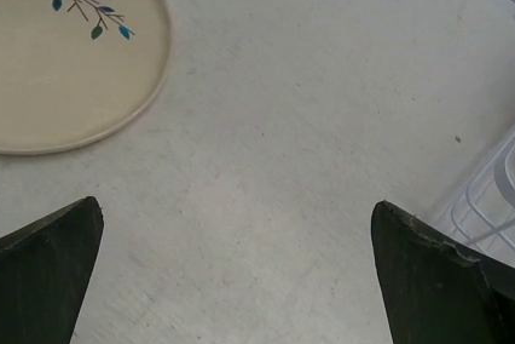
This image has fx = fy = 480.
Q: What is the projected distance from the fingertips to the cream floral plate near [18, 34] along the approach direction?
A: 204 mm
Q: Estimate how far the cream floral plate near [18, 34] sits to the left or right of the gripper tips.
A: 166 mm left
